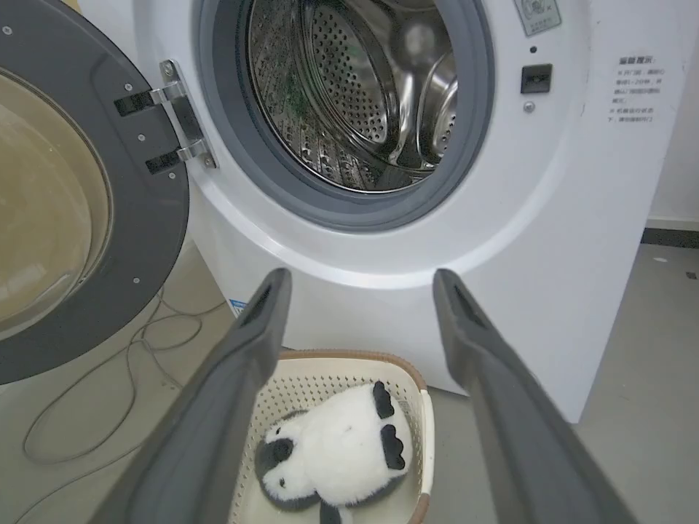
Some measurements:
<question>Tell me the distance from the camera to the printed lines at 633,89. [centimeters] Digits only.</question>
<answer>24.5</answer>
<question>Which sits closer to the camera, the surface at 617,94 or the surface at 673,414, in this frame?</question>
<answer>surface at 617,94</answer>
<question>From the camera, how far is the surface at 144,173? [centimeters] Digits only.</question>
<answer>44.5</answer>
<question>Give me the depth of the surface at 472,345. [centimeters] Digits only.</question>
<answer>8.1</answer>
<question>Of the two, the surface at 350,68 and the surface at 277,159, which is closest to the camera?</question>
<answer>surface at 277,159</answer>
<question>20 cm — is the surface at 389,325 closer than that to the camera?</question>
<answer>no</answer>
